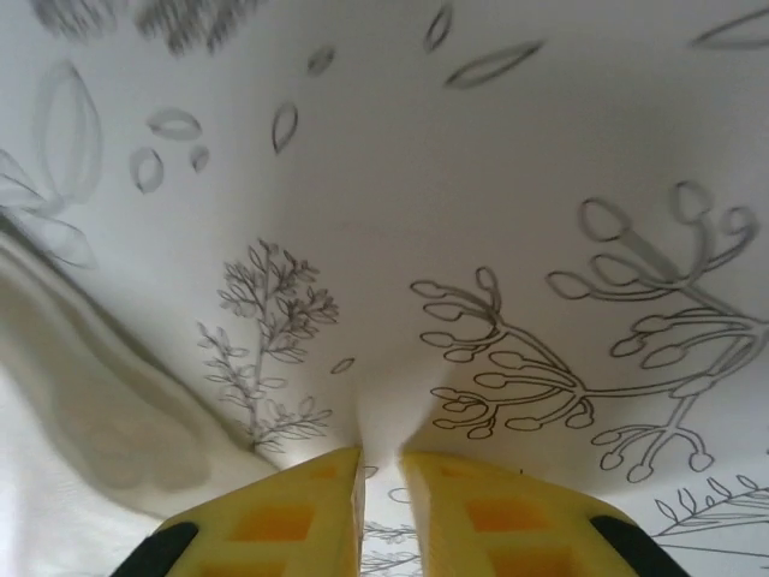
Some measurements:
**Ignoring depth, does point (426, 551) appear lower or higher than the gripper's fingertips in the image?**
lower

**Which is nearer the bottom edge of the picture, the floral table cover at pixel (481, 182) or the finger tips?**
the finger tips

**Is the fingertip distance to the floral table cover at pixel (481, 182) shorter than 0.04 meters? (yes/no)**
no

